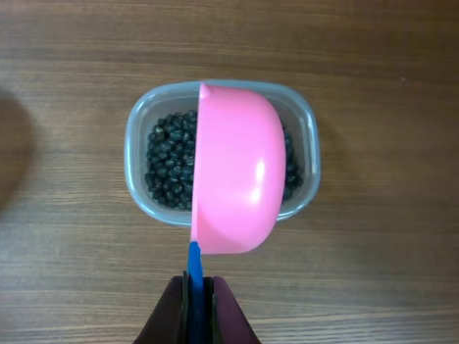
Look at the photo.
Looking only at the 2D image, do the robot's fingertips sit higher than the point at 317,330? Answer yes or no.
Yes
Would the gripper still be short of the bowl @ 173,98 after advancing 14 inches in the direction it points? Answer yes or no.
No
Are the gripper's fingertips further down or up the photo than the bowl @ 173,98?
Down
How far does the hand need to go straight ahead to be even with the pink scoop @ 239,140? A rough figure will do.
3 centimeters
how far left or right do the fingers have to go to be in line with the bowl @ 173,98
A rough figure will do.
2 centimeters left
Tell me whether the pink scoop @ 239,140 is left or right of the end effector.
Right
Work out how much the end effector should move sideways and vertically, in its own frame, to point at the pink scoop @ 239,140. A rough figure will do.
1 centimeter right / 4 centimeters up
